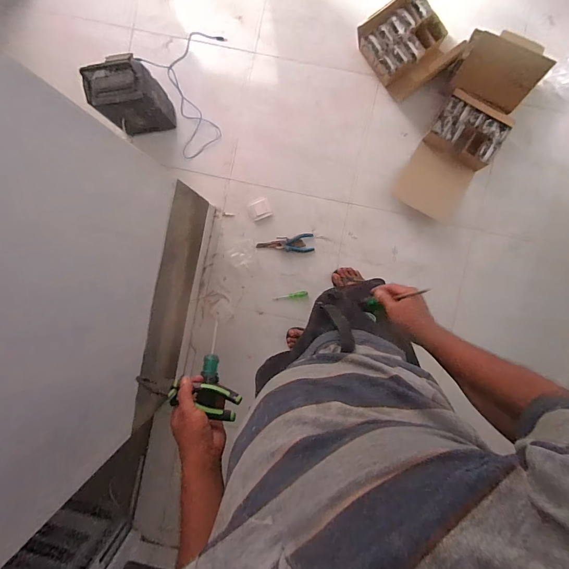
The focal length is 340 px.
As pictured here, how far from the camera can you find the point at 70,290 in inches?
26.03

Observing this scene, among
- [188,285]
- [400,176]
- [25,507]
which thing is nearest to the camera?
[25,507]

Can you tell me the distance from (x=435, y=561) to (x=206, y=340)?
4.228 feet

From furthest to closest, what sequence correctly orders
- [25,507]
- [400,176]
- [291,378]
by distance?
[400,176], [25,507], [291,378]

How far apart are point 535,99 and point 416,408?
1.415m

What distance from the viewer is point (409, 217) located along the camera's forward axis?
4.607 feet

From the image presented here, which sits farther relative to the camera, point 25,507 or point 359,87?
point 359,87

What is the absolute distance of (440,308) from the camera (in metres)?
1.356

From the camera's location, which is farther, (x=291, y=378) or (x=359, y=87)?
(x=359, y=87)

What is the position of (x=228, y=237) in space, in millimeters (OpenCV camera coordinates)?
(-228, -190, 1369)

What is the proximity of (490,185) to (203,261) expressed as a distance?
3.777ft

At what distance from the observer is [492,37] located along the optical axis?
1.089 meters

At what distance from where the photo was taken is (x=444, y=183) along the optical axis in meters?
1.322

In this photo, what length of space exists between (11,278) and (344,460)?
0.567 meters

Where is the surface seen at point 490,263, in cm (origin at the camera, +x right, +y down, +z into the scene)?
(81.1, -8.1, 132.9)

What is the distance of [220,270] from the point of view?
1341 mm

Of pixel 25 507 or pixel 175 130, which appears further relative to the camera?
pixel 175 130

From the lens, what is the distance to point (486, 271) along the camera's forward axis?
133.8 cm

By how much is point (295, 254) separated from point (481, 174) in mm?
770

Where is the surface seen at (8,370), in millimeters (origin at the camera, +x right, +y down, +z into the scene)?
(-447, 139, 545)

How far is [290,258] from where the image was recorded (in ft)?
4.395

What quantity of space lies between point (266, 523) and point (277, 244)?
3.603 feet

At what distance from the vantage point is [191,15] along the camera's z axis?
4.388 feet
